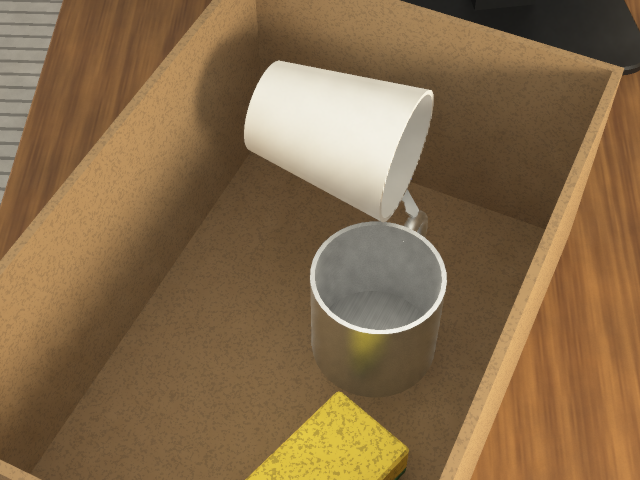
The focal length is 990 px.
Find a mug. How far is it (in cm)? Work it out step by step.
Location: (376, 296)
Opposite edges: (376, 222), (381, 396)
Apparent span = sqrt((381 - 376)**2 + (396 - 222)**2) = 174 px
Physical span ~ 11.5 cm
Depth = focal length * physical span / apparent span = 990 * 11.5 / 174 = 65.4 cm
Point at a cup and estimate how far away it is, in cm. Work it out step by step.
Location: (341, 132)
Opposite edges: (316, 186), (353, 75)
Apparent span = sqrt((353 - 316)**2 + (186 - 75)**2) = 117 px
Physical span ~ 7.3 cm
Depth = focal length * physical span / apparent span = 990 * 7.3 / 117 = 61.8 cm
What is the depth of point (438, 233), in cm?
73.9
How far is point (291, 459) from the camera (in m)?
0.599
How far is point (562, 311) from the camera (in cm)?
70.1
